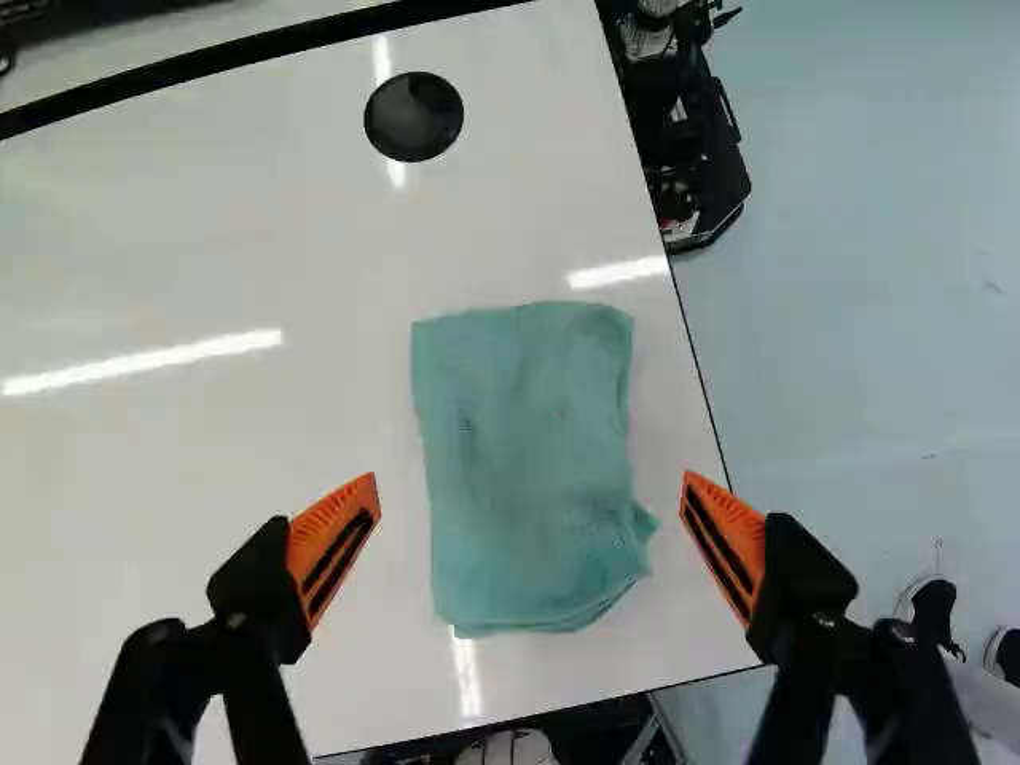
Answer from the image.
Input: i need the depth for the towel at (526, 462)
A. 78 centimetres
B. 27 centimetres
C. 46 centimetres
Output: B. 27 centimetres
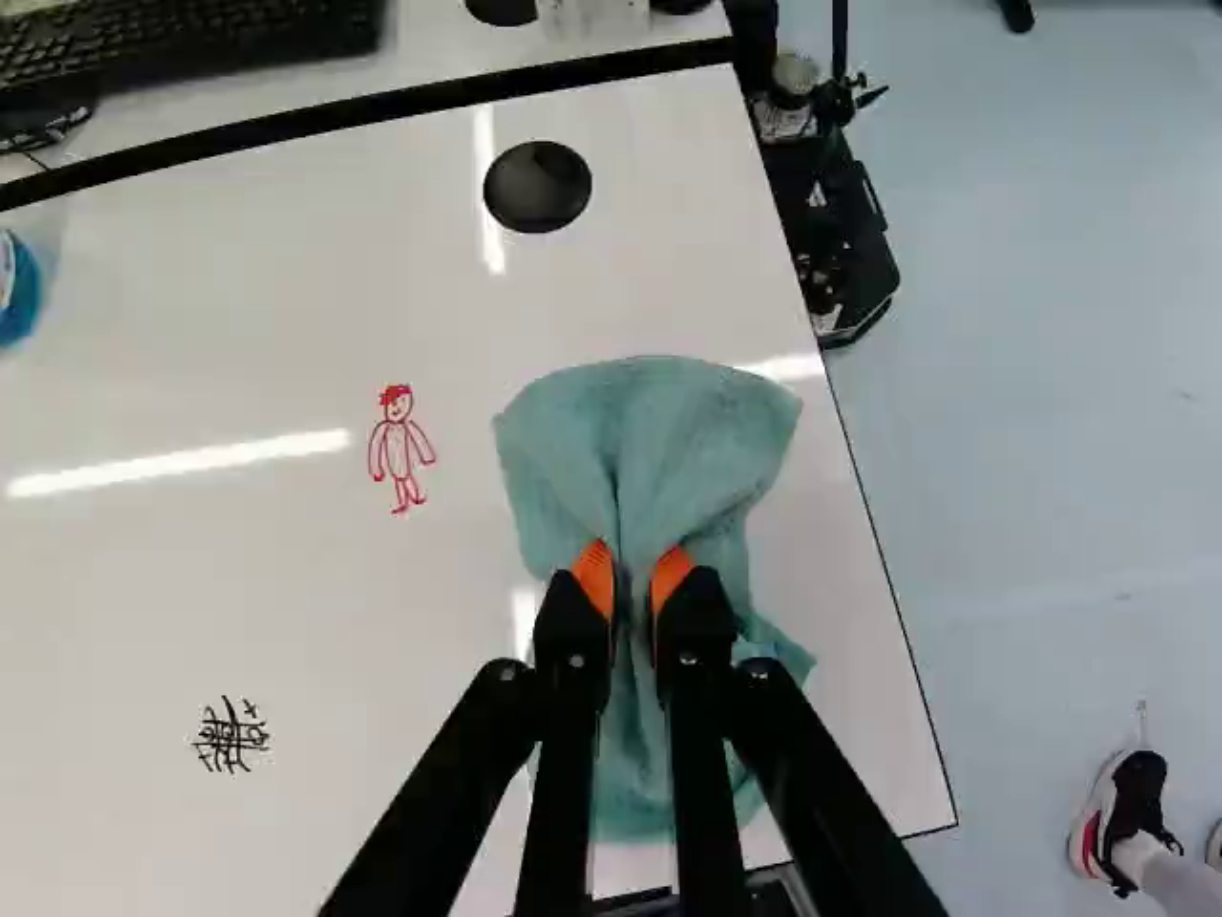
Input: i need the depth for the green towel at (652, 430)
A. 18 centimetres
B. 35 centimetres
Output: A. 18 centimetres
